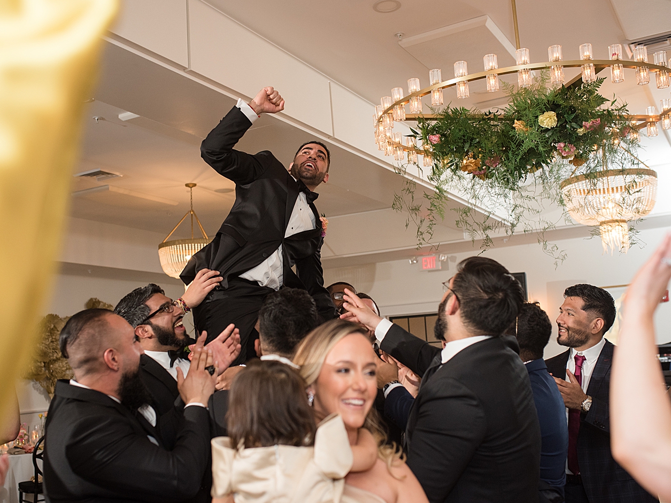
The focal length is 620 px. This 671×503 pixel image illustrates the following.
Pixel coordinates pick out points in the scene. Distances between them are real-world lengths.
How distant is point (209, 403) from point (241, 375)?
0.98m

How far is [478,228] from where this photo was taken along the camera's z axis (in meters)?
10.6

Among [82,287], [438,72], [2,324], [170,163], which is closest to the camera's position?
[2,324]

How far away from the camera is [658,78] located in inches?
169

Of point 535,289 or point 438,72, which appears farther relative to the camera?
point 535,289

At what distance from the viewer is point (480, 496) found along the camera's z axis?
2.17m

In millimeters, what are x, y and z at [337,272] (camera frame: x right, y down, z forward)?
(42, 450, 12986)

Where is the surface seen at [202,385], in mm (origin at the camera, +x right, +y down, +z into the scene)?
(-521, 527, 2407)

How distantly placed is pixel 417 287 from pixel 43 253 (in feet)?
40.1

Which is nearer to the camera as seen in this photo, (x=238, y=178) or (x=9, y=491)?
(x=238, y=178)

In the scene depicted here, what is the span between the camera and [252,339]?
11.2 ft

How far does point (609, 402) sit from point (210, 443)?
7.63 ft

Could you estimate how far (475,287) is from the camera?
2412 millimetres

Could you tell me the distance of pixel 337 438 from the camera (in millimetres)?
1572

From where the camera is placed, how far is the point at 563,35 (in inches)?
212

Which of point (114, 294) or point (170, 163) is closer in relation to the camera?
point (170, 163)

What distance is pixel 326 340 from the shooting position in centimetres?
200

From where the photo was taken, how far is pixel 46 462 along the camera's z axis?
219 cm

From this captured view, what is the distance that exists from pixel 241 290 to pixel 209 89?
1474mm

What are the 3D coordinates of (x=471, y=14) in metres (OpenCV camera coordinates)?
(1.06, -1.85, 4.87)

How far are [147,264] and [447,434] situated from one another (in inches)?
390

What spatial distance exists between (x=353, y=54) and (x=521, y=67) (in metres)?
1.97

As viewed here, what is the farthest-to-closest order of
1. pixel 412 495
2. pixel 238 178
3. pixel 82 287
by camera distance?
pixel 82 287 > pixel 238 178 > pixel 412 495
